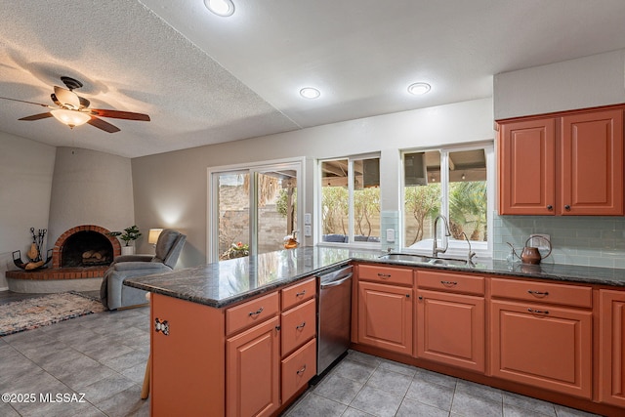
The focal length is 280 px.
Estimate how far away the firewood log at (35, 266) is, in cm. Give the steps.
Edge pixels: (24, 266), (44, 264)
Actual size ≈ 32.8 cm
Apparent size = √((44 - 24)² + (266 - 264)²) = 20 px
Distance from the camera = focal length × actual size / apparent size = 280 × 32.8 / 20 = 459.2 cm
